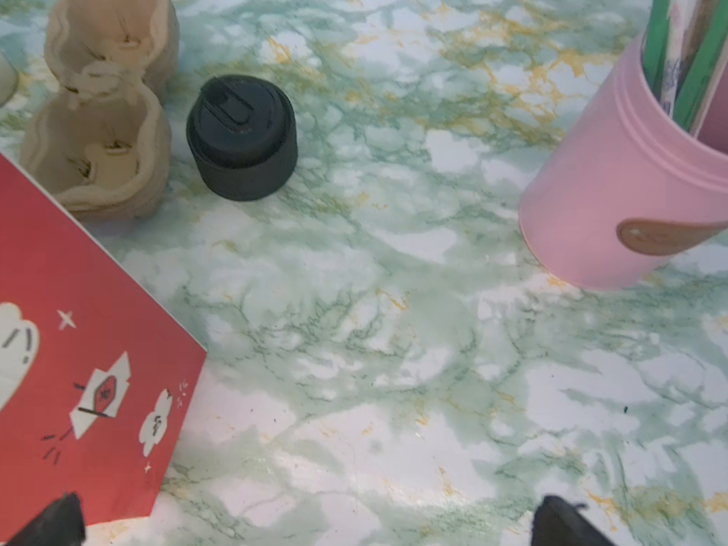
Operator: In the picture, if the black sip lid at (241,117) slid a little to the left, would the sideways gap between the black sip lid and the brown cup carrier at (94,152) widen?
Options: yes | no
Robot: no
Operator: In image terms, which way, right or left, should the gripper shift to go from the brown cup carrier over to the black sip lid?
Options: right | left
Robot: right
